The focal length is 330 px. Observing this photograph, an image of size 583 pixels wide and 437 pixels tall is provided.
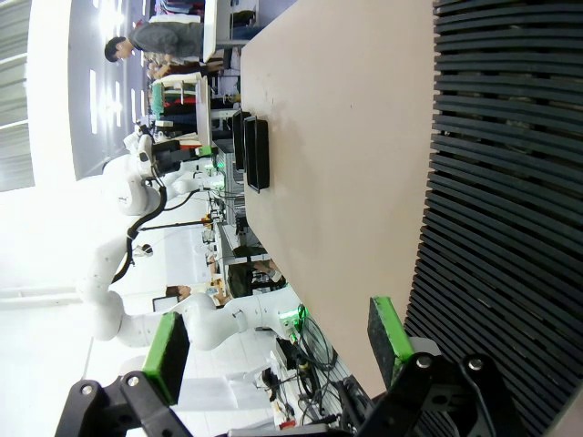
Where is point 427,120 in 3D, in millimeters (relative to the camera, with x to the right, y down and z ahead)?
(122, -96, 272)

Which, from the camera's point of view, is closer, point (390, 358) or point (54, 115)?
point (390, 358)

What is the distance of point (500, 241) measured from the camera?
198 millimetres

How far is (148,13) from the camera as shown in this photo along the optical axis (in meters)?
6.87

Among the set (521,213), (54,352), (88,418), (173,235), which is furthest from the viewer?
(54,352)

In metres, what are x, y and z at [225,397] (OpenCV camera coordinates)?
(-0.267, 0.677, 1.174)

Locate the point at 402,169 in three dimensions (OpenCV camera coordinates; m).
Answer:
(0.110, -0.057, 0.319)

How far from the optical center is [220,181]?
260.6 cm

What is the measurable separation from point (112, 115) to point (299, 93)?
5.99 meters

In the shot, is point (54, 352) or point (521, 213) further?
point (54, 352)

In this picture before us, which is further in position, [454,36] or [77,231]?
[77,231]

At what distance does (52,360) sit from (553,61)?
4426mm

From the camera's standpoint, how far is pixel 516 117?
0.543 feet

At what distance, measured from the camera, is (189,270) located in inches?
102.29

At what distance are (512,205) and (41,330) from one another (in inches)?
190.31

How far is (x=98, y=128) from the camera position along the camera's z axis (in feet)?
14.72

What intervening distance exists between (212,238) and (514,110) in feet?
9.20

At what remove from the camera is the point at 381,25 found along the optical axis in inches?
11.93

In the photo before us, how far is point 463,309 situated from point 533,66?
185 millimetres

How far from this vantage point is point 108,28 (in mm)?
4426

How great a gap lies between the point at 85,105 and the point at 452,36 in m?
4.94

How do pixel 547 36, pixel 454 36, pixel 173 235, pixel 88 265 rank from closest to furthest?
pixel 547 36, pixel 454 36, pixel 88 265, pixel 173 235

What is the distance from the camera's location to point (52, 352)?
3026 millimetres
